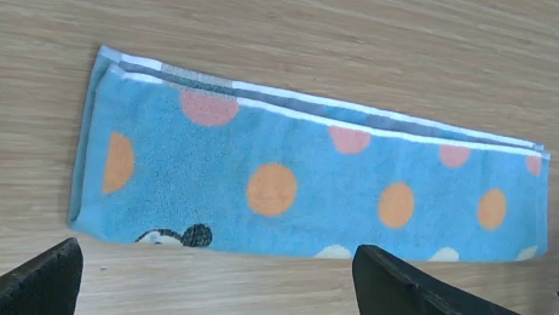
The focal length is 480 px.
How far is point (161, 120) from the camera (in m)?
0.34
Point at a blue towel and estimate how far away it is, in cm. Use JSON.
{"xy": [191, 159], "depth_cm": 35.0}
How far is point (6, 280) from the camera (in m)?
0.11
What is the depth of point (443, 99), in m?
0.47
